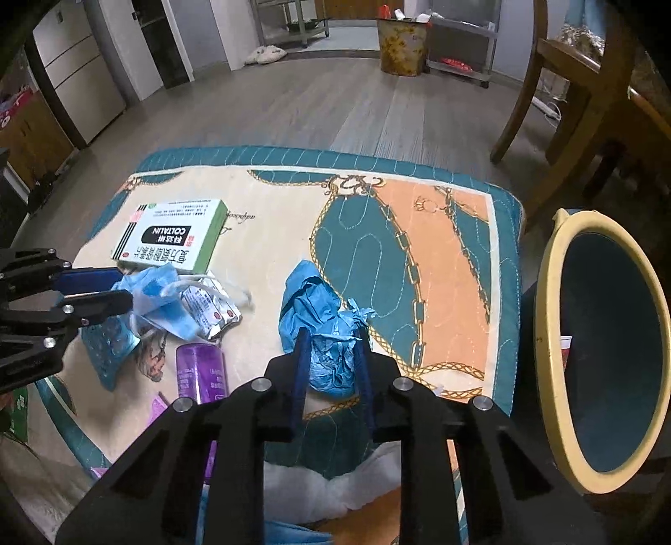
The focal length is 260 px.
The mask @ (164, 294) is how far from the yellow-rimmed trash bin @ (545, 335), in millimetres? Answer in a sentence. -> Going straight from the yellow-rimmed trash bin @ (545, 335) to the mask @ (164, 294) covers 230 millimetres.
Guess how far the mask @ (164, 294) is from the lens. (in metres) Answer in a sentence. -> The mask @ (164, 294) sits 0.129 metres from the camera.
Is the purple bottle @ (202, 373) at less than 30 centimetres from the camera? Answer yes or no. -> Yes.
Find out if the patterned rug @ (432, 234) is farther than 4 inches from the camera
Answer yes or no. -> Yes.
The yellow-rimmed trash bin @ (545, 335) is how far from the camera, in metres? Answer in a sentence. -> From where the picture was taken, the yellow-rimmed trash bin @ (545, 335) is about 0.114 metres away.
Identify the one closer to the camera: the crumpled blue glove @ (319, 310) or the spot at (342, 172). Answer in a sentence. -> In the depth comparison of the crumpled blue glove @ (319, 310) and the spot at (342, 172), the closer one is the crumpled blue glove @ (319, 310).
